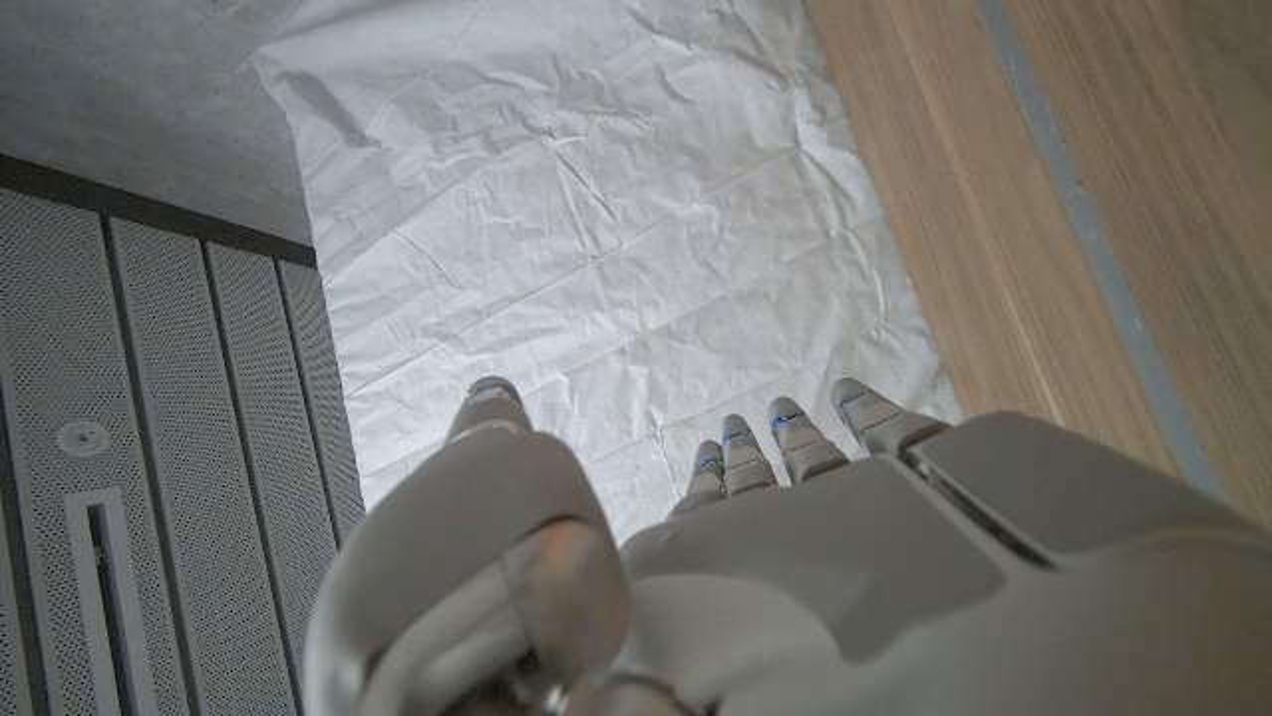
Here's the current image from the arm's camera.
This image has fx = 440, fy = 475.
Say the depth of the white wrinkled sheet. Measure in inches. around 23.1 inches
